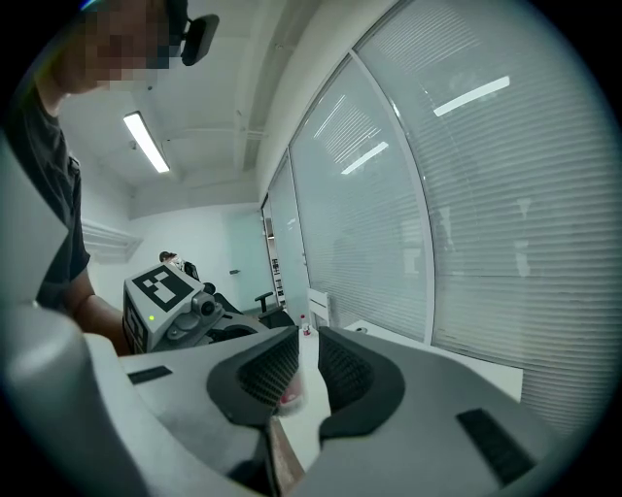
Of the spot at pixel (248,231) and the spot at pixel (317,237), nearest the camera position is the spot at pixel (317,237).
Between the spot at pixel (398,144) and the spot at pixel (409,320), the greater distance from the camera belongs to the spot at pixel (409,320).
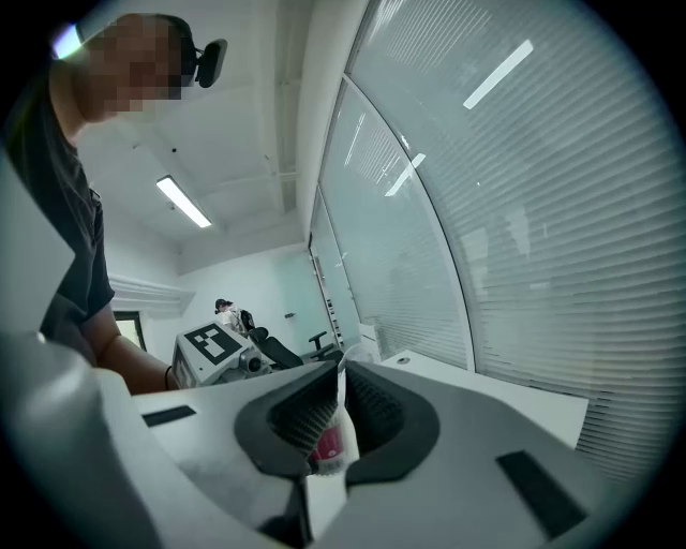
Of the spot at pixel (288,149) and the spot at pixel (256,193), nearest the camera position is the spot at pixel (288,149).
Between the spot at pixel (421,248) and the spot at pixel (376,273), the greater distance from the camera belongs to the spot at pixel (376,273).
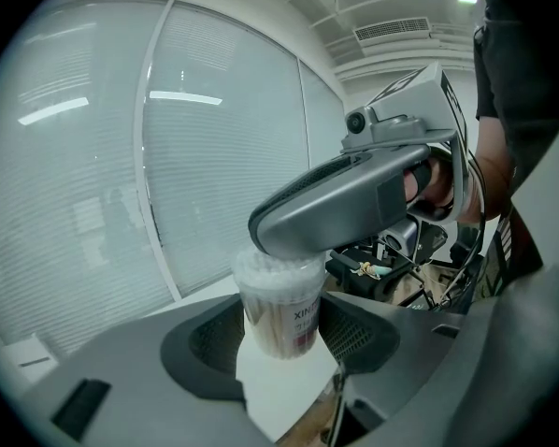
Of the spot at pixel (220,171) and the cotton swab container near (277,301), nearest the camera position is the cotton swab container near (277,301).
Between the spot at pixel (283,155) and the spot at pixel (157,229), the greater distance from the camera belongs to the spot at pixel (283,155).
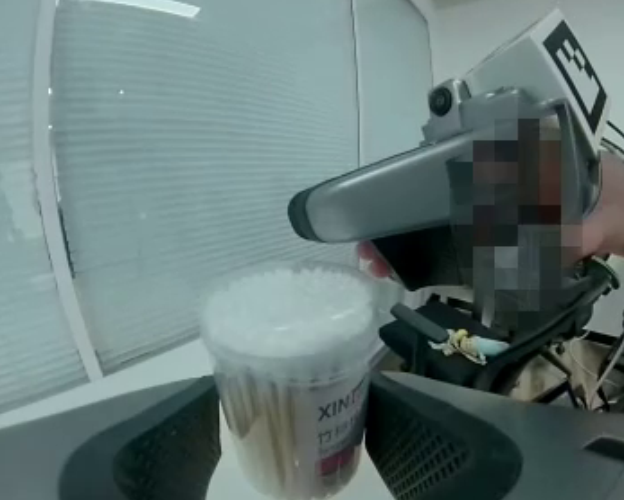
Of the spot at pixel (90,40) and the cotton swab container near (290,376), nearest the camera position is the cotton swab container near (290,376).
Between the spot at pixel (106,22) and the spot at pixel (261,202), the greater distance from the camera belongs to the spot at pixel (261,202).
